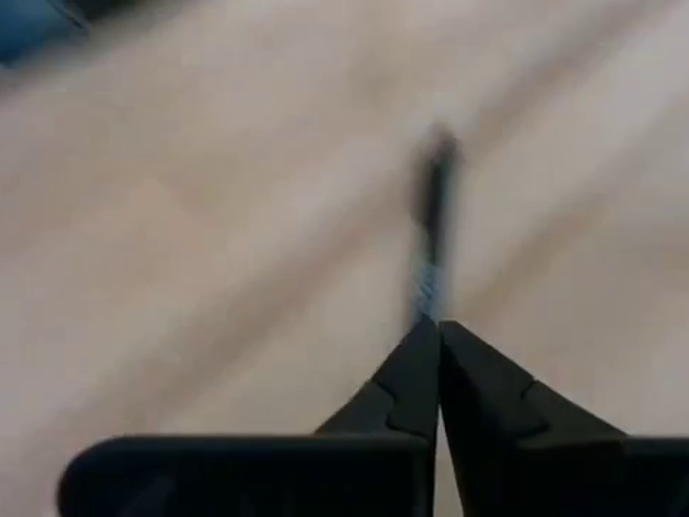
Prompt: Verify: the pen at x=429, y=216 has smaller depth from the camera than the surface at x=29, y=91.
Response: yes

Prompt: Now find how far the surface at x=327, y=404 is from the surface at x=227, y=292.
Response: about 0.055 m

Prompt: What's the camera's distance to the surface at x=650, y=210?
Response: about 0.172 m

Prompt: Please tell me the depth of the surface at x=227, y=292 as seen from the camera.
Response: about 0.172 m

Prompt: What's the distance from my viewpoint to the surface at x=490, y=397?
Response: about 0.066 m

Prompt: Looking at this photo, what's the depth of the surface at x=327, y=404?
Response: about 0.150 m

Prompt: For this image, determine the depth of the surface at x=23, y=296.
Response: about 0.178 m

Prompt: Checking: how far is the surface at x=355, y=104 from my camera right now?
Response: about 0.210 m

